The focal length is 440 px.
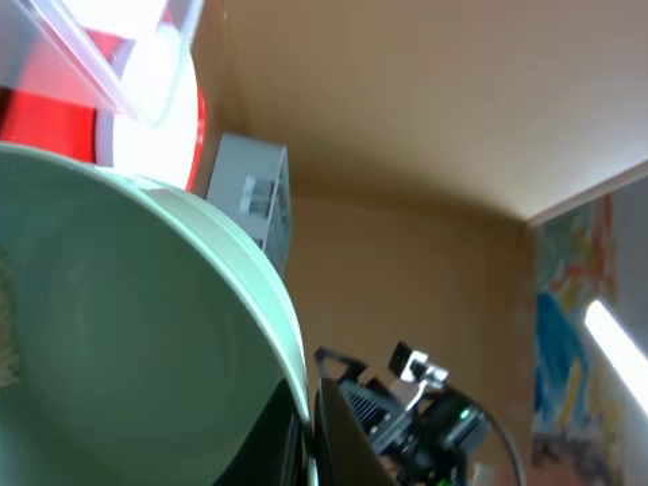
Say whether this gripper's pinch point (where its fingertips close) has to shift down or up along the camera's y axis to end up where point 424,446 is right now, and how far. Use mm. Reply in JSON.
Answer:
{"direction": "down", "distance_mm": 220}

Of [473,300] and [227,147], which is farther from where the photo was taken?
[473,300]

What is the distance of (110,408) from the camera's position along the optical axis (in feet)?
0.439

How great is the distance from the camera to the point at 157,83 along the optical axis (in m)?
0.205

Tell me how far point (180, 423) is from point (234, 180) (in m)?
0.564

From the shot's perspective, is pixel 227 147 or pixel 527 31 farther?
pixel 227 147

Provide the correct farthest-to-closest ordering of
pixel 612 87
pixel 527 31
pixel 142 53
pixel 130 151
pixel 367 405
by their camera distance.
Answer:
1. pixel 612 87
2. pixel 527 31
3. pixel 367 405
4. pixel 130 151
5. pixel 142 53

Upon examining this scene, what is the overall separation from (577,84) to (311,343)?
814 mm

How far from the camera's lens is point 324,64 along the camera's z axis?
0.680 meters

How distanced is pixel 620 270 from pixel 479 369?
80.74 inches

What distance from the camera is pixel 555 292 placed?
2.892 meters

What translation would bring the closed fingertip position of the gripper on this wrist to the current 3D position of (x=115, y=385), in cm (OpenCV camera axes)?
(-6.1, 1.0, 3.8)

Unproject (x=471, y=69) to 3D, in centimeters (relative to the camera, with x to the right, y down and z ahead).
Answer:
(21.9, -25.7, 65.4)

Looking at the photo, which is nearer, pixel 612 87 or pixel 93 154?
pixel 93 154

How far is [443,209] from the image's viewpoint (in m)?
1.174

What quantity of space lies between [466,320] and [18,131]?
1.131m

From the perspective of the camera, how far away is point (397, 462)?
1.791 feet

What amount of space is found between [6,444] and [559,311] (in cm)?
318.3

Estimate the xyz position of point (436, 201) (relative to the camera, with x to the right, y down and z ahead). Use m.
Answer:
(0.288, -0.106, 1.132)

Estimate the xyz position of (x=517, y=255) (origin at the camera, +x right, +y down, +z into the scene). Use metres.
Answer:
(0.540, 0.036, 1.235)

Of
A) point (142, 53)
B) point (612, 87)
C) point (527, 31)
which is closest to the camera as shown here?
point (142, 53)

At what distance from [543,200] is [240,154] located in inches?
29.48

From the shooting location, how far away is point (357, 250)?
121.4 cm

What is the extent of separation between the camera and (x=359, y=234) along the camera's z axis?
1.224m

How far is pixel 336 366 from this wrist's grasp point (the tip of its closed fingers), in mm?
514

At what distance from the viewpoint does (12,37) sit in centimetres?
15.1

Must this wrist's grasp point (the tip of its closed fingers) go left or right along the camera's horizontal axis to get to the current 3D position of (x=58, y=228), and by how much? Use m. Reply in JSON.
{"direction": "left", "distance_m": 0.069}
